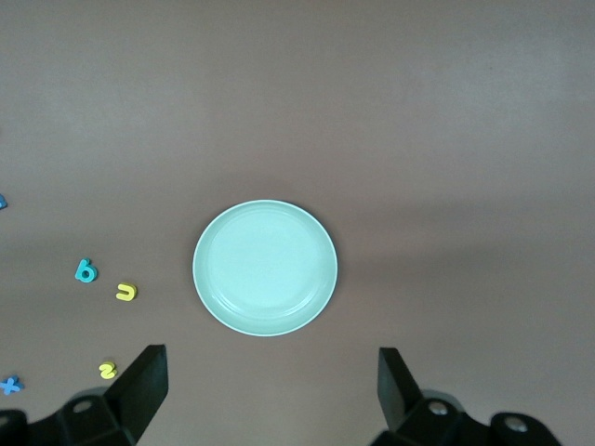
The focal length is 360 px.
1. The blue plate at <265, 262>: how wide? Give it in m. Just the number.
0.199
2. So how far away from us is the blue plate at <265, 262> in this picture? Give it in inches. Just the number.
20.3
